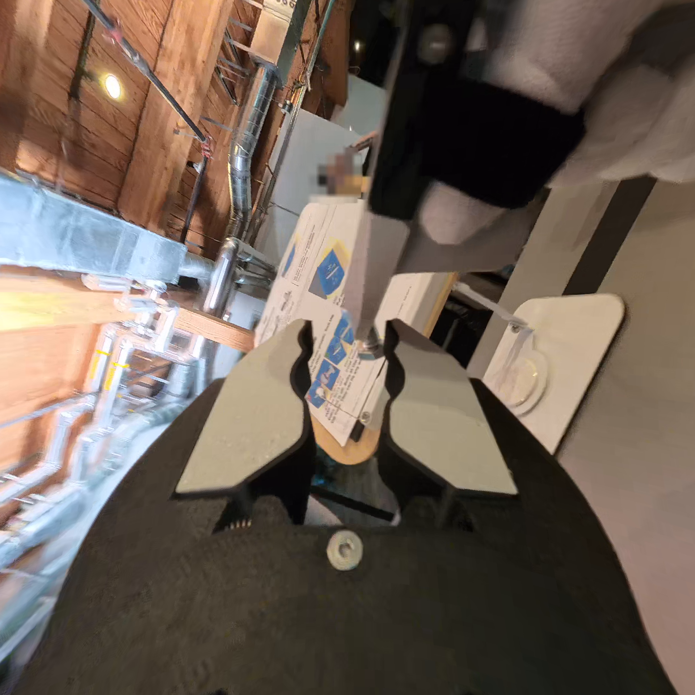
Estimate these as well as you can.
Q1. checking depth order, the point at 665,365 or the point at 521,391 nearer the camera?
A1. the point at 665,365

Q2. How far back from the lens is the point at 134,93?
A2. 7.5 ft

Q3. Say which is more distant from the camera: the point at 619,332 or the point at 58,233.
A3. the point at 58,233

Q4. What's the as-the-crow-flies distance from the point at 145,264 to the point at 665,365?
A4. 7.6 ft

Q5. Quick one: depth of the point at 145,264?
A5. 6.1 ft

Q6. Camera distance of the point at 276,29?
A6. 8.2 ft

